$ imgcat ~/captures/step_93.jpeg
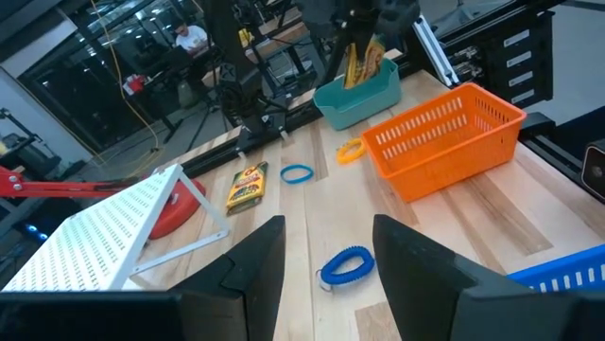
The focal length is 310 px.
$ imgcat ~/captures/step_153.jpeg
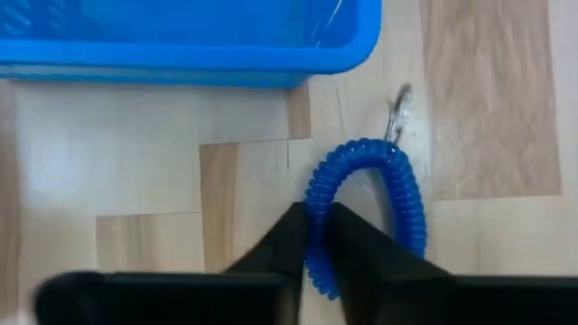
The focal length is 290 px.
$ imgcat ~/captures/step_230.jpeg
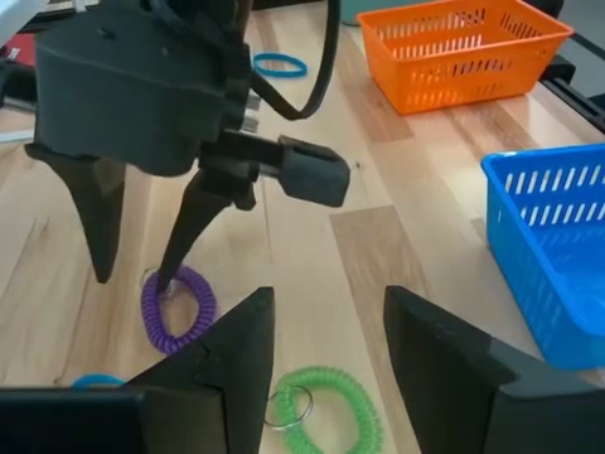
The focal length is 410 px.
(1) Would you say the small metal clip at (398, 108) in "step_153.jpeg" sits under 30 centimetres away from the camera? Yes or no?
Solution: yes
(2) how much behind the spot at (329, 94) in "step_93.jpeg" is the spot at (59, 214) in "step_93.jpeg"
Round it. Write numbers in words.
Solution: two hundred fifty-four centimetres
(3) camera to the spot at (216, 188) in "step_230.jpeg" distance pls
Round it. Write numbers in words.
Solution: nineteen centimetres
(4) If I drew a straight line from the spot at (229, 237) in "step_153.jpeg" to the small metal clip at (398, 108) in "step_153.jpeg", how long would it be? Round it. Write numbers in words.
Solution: seven centimetres
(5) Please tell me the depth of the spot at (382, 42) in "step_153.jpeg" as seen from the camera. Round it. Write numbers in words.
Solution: ten centimetres
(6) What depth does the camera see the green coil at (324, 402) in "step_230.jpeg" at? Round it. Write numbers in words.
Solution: twenty centimetres
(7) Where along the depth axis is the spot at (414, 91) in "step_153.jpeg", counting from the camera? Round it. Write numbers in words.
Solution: ten centimetres
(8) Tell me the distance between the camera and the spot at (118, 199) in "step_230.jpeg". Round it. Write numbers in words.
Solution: twenty-one centimetres
